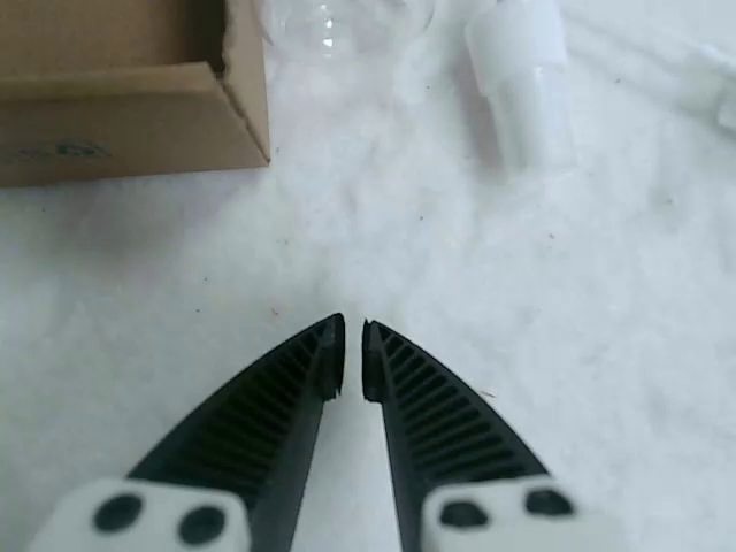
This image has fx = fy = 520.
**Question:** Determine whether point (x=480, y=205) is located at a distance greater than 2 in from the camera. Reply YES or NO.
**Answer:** YES

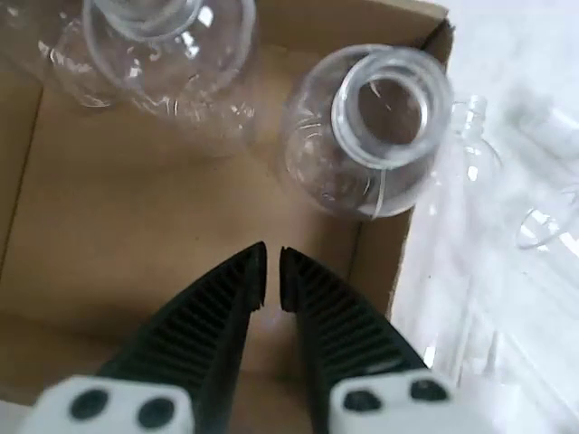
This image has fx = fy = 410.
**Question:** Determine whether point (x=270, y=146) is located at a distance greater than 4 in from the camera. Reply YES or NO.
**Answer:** YES

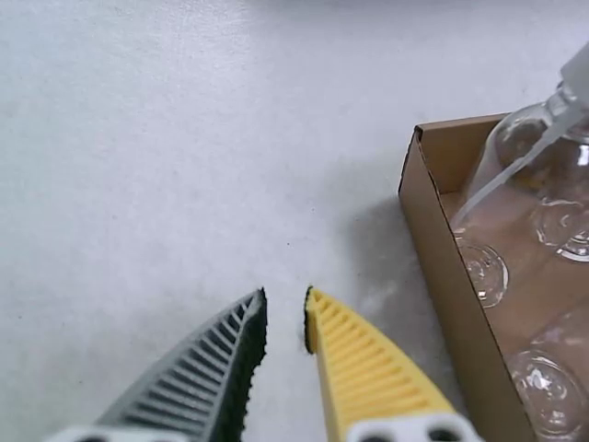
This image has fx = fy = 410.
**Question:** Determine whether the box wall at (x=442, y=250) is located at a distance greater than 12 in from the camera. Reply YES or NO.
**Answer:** NO

